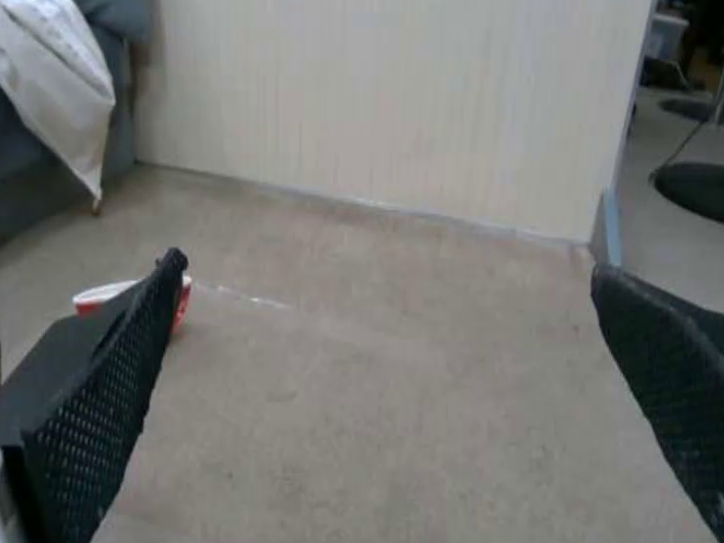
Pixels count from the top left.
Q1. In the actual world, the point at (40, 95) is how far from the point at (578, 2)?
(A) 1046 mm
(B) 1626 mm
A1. (A)

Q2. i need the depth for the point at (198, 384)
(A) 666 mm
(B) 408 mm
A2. (A)

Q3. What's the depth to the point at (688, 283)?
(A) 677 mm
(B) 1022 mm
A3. (B)

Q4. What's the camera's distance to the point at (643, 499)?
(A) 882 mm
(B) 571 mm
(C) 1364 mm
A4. (B)

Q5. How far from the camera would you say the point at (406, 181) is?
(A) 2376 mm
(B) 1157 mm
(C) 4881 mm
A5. (B)

